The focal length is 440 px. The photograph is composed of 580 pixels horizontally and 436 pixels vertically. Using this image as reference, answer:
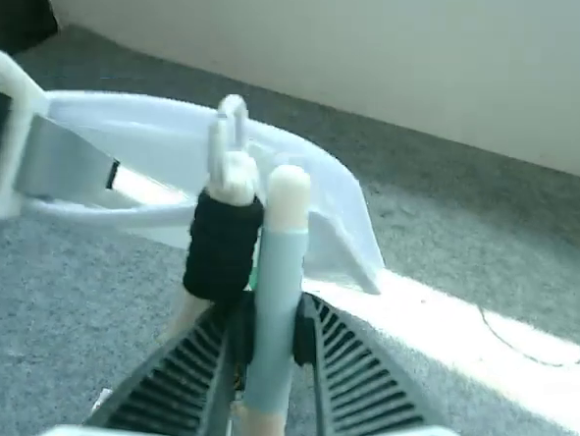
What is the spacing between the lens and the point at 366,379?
0.091m

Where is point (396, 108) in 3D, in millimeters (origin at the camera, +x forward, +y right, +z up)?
(490, 119, 122)

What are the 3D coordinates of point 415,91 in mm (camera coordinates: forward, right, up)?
(467, 133, 134)

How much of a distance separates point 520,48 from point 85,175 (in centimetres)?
38.5

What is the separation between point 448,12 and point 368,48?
0.089 meters

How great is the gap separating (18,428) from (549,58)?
0.496m

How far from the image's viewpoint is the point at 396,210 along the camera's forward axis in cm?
40.9

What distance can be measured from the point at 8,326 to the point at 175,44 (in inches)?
16.25

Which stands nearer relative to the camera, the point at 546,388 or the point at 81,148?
the point at 81,148

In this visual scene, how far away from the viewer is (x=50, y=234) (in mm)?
403

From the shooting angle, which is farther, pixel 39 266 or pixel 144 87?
pixel 144 87

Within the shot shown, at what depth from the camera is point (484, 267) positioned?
1.185 ft

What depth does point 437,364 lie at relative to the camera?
305 mm

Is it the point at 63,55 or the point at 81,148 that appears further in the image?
the point at 63,55

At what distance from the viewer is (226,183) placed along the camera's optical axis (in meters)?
0.108

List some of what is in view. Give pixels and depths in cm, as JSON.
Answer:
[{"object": "pen", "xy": [282, 250], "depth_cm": 11.6}]

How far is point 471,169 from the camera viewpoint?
17.50 inches

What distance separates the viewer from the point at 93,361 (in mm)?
316
